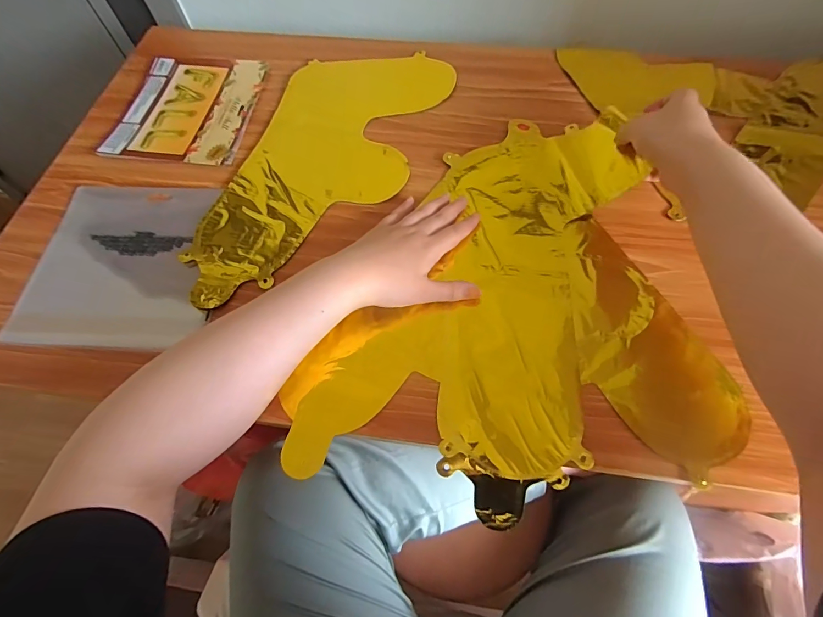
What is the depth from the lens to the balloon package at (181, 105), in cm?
51.3
